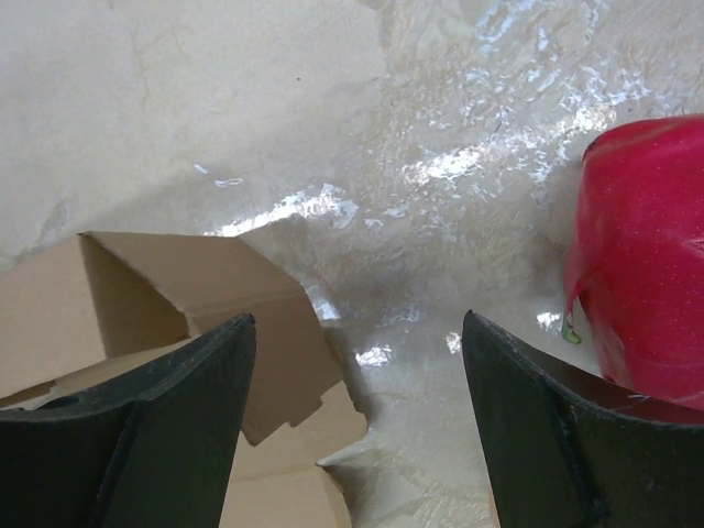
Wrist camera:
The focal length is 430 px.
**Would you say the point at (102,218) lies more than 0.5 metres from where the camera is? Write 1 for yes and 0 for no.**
0

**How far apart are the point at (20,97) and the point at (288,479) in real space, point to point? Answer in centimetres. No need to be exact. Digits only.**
29

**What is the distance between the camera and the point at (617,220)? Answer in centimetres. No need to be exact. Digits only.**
13

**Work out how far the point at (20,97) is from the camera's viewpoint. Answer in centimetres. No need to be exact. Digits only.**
27

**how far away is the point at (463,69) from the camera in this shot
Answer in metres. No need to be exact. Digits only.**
0.20

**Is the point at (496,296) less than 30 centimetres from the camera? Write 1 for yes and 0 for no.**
1

